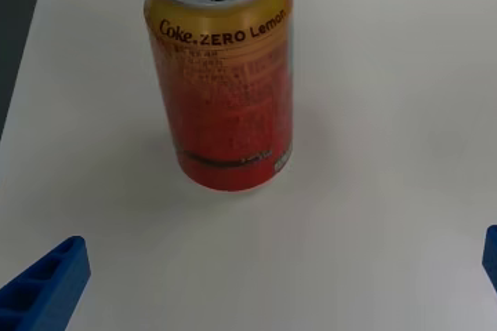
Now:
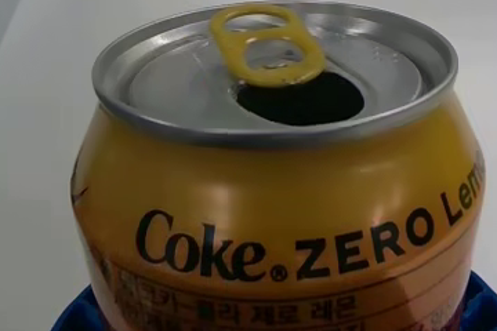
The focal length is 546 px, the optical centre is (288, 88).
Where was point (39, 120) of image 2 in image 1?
out of view
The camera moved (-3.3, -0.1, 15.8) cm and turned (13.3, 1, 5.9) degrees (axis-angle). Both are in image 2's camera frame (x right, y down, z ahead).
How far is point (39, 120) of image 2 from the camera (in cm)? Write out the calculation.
In image 1: out of view, so can't triangulate
Estimated depth ~ 30.8 cm
